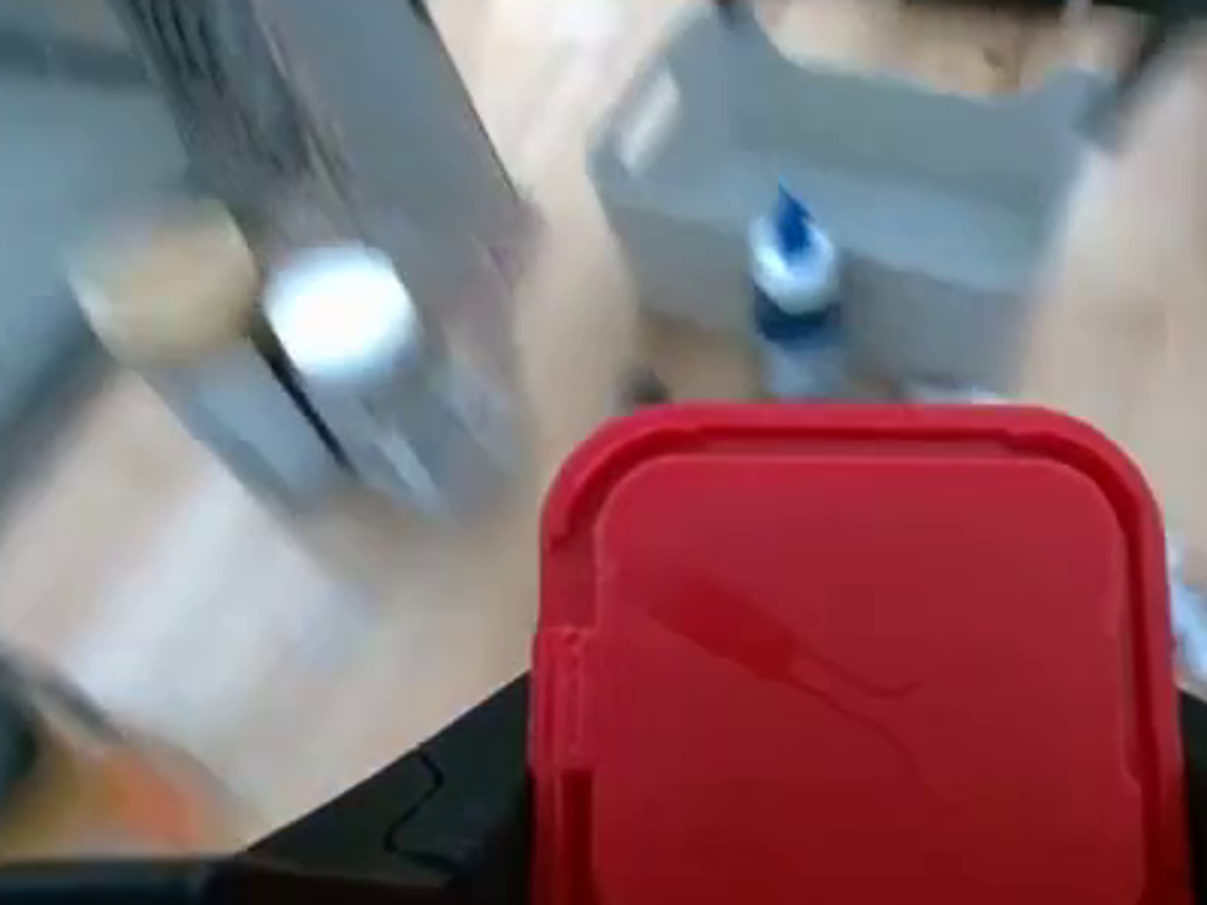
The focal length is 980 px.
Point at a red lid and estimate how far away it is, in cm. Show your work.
Position in the image: (852, 683)
Endpoints: (532, 724), (1178, 724)
Size in pixels = 1178 - 532 = 646 px
Actual size ≈ 4.6 cm
Distance from the camera = focal length × actual size / size in pixels = 980 × 4.6 / 646 = 7.0 cm
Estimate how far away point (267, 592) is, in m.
0.40
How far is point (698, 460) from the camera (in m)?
0.07
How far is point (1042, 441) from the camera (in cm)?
7.3
